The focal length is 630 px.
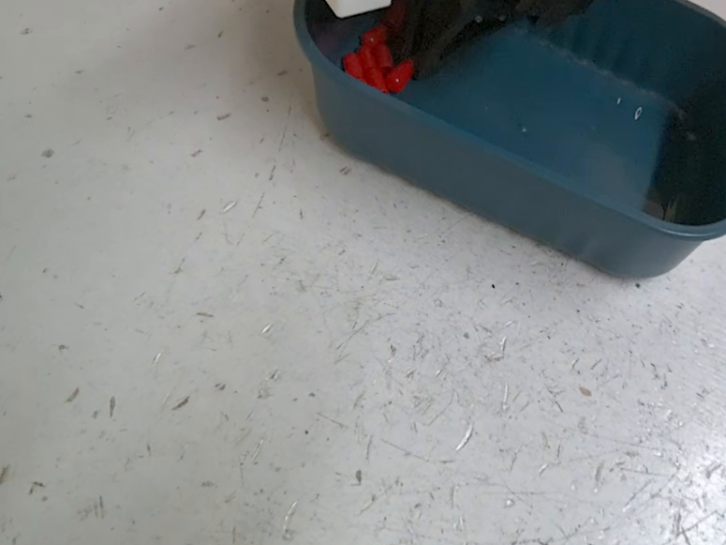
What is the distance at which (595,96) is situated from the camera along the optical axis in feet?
1.23

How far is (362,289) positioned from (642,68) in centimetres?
22.7

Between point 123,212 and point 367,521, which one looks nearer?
point 367,521

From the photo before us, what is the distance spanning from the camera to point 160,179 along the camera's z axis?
1.105 ft

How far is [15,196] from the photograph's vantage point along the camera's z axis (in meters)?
0.33

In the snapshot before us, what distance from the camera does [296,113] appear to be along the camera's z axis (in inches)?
14.17

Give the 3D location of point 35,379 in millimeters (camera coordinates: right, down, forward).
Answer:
(-124, 38, 291)

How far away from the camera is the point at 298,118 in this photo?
1.174 ft

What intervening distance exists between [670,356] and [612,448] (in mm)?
59

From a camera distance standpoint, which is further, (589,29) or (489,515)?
(589,29)

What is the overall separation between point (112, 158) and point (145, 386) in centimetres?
11.3

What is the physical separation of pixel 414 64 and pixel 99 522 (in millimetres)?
244

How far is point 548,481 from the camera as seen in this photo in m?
0.27

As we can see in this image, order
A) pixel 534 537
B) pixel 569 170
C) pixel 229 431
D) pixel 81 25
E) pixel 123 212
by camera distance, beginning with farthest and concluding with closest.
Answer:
1. pixel 81 25
2. pixel 569 170
3. pixel 123 212
4. pixel 229 431
5. pixel 534 537

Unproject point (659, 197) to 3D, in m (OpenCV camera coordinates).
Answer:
(0.176, -0.041, 0.342)

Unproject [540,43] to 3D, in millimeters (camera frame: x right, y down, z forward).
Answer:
(118, -141, 393)

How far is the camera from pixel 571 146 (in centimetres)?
35.7

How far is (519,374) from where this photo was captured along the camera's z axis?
29.4cm

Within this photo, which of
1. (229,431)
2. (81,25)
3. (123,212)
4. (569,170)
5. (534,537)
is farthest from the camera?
(81,25)

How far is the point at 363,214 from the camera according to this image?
13.04 inches

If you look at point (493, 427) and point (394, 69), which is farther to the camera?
point (394, 69)

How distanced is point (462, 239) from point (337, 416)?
0.343 ft

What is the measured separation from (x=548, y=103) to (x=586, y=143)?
3.5 centimetres
